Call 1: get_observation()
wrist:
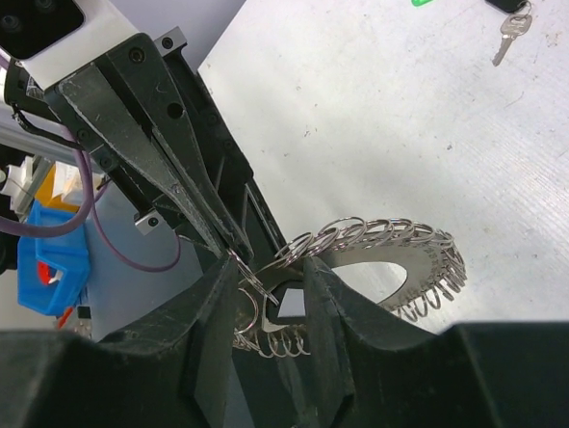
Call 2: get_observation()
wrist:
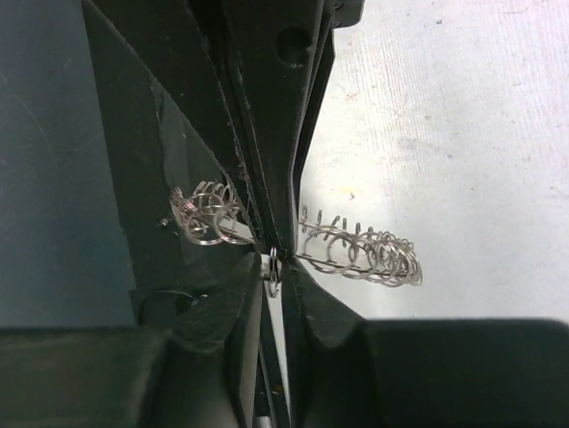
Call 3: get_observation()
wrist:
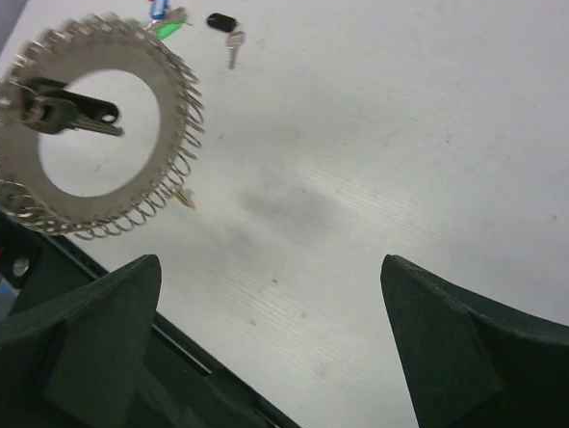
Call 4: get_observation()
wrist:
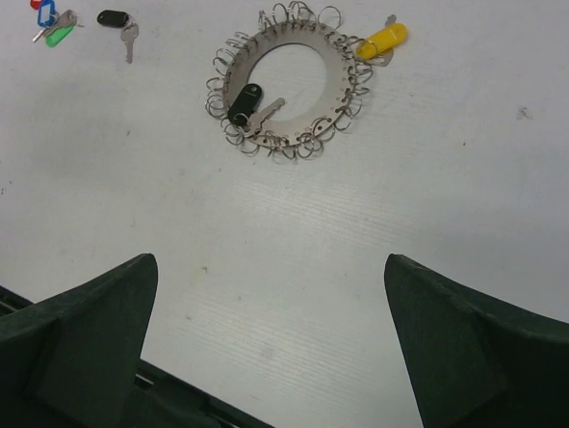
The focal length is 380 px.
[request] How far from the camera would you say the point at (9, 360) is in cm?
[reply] The point at (9, 360) is at a depth of 6.5 cm.
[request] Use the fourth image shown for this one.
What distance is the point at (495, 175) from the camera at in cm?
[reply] The point at (495, 175) is at a depth of 31.1 cm.
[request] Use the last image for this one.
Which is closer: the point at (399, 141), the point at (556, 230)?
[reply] From the camera's viewpoint, the closer of the point at (399, 141) and the point at (556, 230) is the point at (556, 230).
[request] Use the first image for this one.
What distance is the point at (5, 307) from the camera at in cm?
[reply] The distance between the lens and the point at (5, 307) is 227.8 cm.
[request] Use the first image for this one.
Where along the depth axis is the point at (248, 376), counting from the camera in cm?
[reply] The camera depth at the point at (248, 376) is 49.4 cm.
